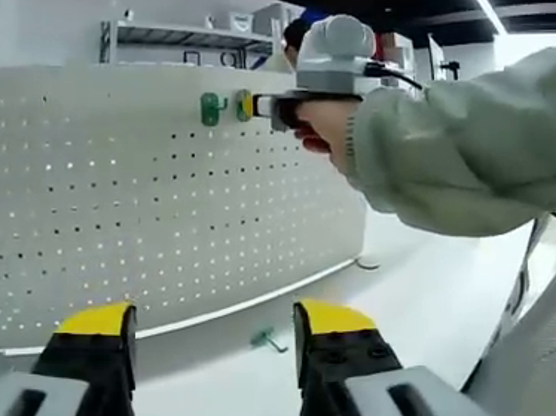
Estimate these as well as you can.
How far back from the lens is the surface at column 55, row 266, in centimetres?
30.2 centimetres
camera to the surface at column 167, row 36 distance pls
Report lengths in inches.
89.2 inches
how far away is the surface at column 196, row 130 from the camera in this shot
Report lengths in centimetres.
37.8 centimetres
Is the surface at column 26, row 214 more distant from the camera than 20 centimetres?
yep
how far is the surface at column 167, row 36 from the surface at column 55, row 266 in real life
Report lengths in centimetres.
257.7 centimetres
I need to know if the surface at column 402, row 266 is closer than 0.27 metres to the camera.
nope
